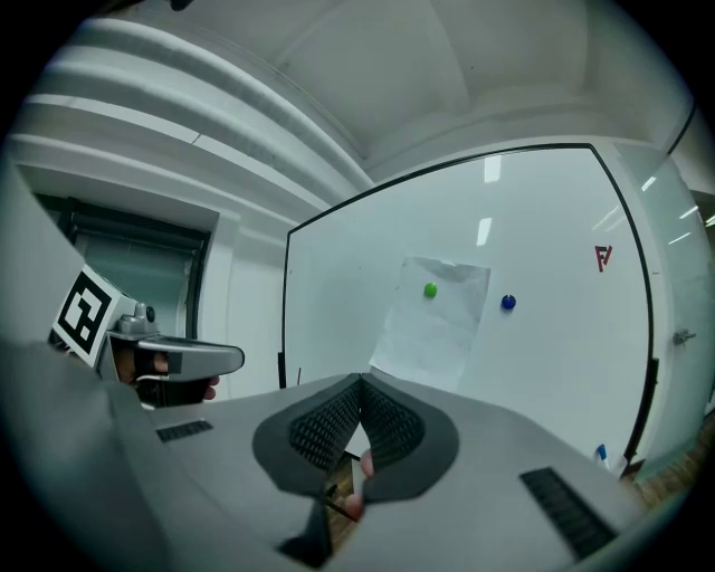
Report the depth value at the spot at <467, 161>.
~35.3 cm.
So how far away from us is the spot at <380, 310> in this picture?
~44.7 cm.
camera to the sheet located at <432, 323> distance pls
~36.6 cm.
Depth of the spot at <286, 218> from the viewer?
~101.2 cm.
The spot at <398, 375> and the spot at <232, 272>: which is further from the camera?
The spot at <232, 272>.
